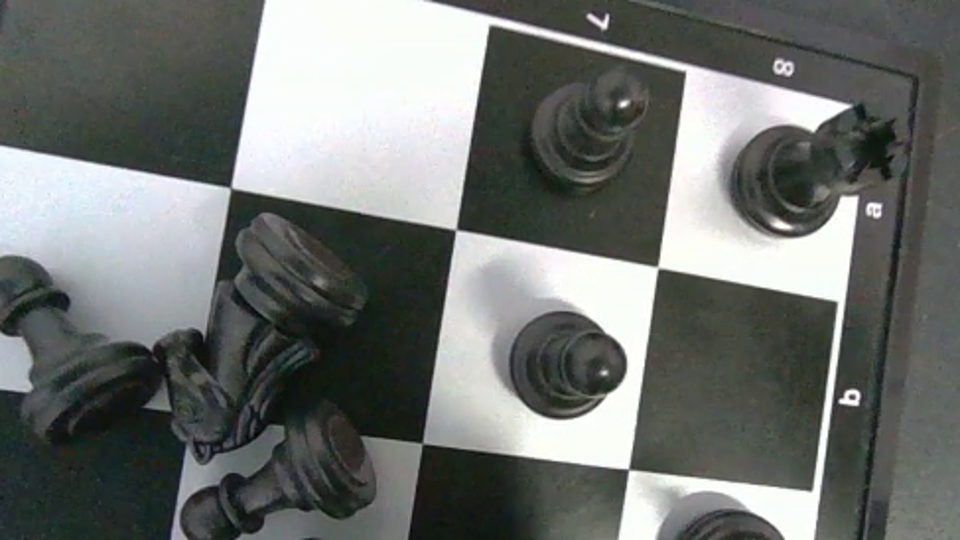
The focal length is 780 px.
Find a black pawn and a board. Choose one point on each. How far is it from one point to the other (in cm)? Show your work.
Black pawn: at (89, 379), depth ≈ 9.0 cm
Board: at (174, 60), depth ≈ 10.5 cm
Difference across the image ≈ 4.3 cm
Depth difference = 10.5 - 9.0 = 1.5 cm
Distance = √(difference across the image² + depth difference²) = √(4.3² + 1.5²) = 4.6 cm
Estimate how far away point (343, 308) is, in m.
0.10
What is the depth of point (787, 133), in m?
0.12
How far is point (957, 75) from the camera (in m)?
0.15
